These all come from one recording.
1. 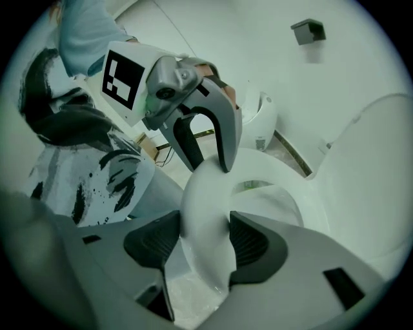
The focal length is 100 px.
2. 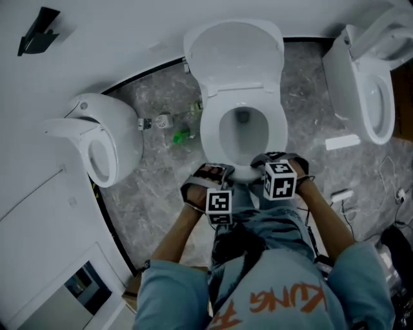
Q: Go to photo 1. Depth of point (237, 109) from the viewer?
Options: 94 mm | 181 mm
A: 94 mm
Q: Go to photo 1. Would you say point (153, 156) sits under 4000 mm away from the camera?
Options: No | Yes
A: Yes
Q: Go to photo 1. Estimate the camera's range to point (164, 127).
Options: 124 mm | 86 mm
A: 124 mm
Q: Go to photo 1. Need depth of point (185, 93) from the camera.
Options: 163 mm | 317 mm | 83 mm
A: 83 mm
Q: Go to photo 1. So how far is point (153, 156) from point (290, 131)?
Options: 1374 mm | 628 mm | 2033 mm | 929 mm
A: 2033 mm
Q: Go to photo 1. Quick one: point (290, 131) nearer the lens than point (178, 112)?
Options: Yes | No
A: No
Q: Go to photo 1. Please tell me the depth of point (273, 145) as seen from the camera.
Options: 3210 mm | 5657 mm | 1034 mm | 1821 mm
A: 1034 mm
